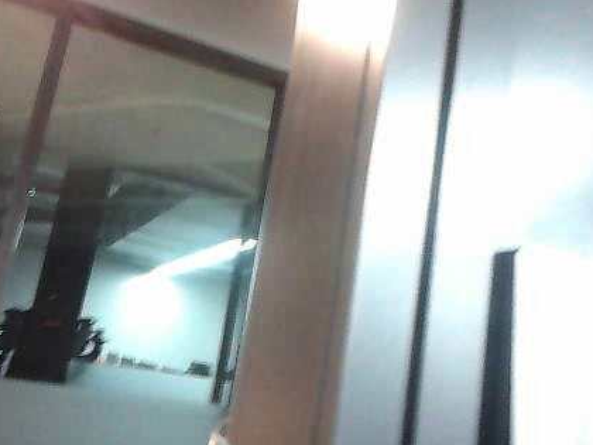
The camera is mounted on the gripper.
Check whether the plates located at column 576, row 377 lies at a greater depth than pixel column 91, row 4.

No.

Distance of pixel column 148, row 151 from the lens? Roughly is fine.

2.5 m.

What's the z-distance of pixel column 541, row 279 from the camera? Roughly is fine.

0.2 m.

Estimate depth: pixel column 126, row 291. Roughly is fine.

2.5 m.

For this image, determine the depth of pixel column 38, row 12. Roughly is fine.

2.4 m.

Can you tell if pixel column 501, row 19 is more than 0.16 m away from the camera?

Yes.

